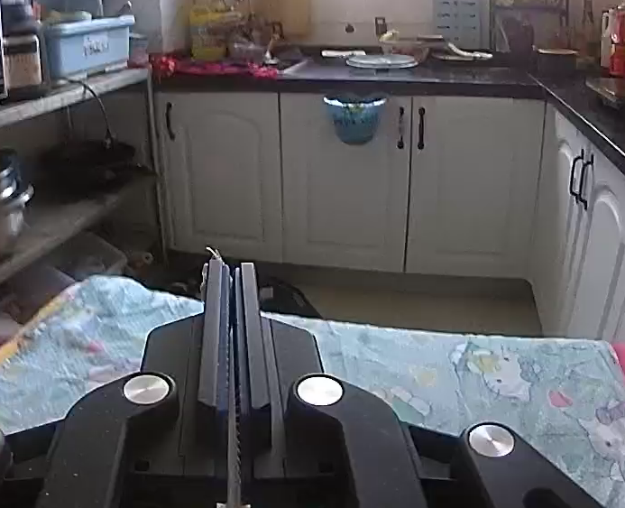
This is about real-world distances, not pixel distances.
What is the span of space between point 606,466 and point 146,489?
0.527m

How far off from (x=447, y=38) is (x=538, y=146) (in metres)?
0.641

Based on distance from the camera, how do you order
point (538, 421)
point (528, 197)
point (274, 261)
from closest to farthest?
point (538, 421) → point (528, 197) → point (274, 261)

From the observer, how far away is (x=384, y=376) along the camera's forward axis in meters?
0.618

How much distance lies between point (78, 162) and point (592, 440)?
61.73 inches

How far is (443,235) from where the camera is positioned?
68.16 inches

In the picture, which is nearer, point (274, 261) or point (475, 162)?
point (475, 162)

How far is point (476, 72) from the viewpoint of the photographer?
1640 mm

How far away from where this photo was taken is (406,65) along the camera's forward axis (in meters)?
1.709

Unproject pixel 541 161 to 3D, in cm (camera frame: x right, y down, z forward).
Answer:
(69.5, -24.9, 155.4)

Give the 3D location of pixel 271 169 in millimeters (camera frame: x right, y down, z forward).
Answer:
(-131, -269, 1746)

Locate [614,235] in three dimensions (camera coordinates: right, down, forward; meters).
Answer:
(0.572, -0.009, 0.937)

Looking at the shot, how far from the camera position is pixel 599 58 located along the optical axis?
68.61 inches

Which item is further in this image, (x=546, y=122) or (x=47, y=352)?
(x=546, y=122)

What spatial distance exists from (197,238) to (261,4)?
0.939 m

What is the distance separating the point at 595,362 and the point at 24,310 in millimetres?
1229

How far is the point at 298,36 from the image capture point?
2034mm

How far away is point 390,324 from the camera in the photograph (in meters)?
1.678

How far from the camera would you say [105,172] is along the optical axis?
5.175 feet

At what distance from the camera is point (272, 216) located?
182.2 centimetres

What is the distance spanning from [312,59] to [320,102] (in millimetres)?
350

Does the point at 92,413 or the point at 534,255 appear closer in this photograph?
the point at 92,413

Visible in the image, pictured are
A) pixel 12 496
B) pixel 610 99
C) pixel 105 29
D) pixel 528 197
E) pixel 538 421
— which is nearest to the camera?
pixel 12 496
